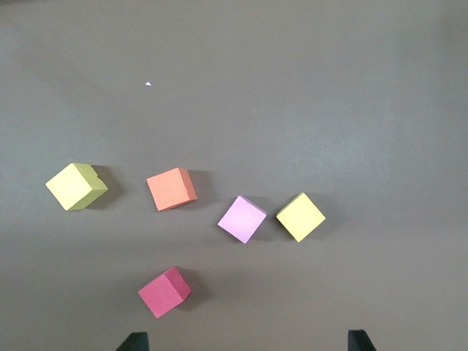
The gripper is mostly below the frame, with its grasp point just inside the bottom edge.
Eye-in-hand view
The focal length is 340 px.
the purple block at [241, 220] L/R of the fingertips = left
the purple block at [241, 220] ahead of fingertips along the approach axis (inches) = 16.9
